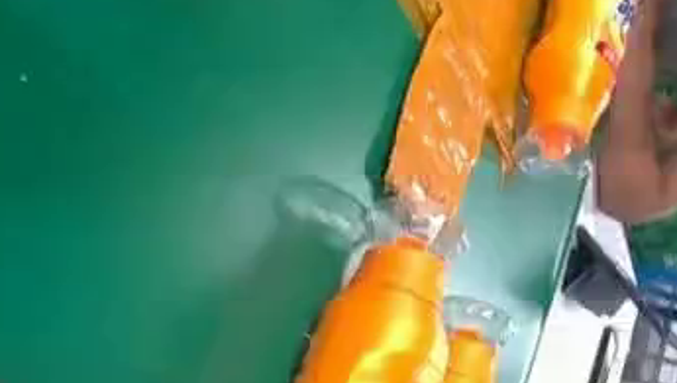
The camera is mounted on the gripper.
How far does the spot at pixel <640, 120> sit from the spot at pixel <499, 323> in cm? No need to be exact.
48 centimetres.
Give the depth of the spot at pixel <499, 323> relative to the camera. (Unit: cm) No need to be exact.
63 centimetres.
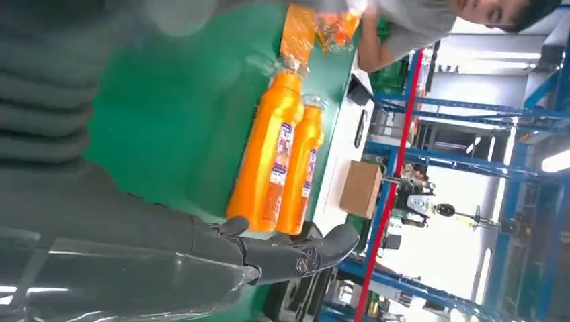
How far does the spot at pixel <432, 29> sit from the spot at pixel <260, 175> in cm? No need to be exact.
77 centimetres.
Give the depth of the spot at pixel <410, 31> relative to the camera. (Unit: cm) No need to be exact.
92 centimetres.
